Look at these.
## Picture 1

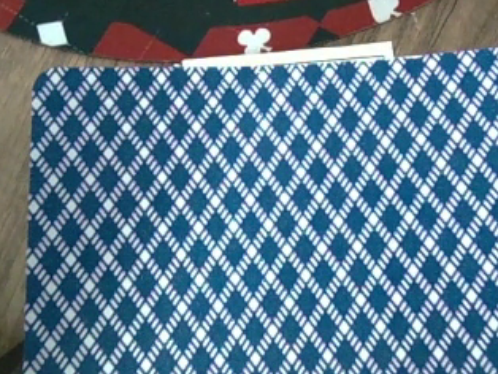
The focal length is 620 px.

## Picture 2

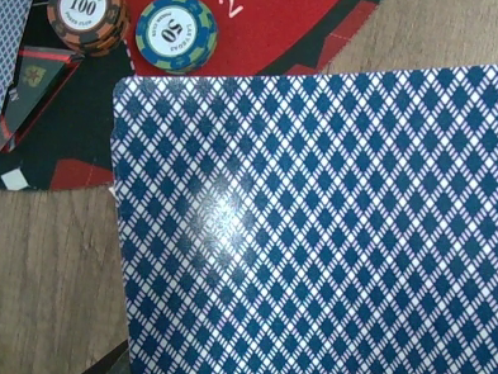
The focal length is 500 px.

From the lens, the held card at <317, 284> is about 72 mm away.
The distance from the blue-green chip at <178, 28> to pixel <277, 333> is 221 mm.
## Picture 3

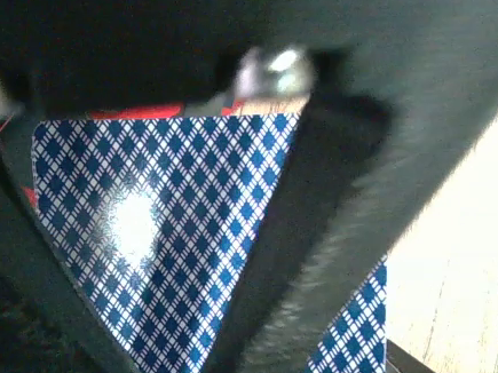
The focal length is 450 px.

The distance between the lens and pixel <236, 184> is 74 mm.
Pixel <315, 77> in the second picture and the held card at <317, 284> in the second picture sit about 30 mm from each other.
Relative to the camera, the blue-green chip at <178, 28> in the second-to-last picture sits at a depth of 265 mm.
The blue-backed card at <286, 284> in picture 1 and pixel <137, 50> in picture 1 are 229 mm apart.
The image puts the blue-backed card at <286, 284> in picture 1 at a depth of 71 mm.
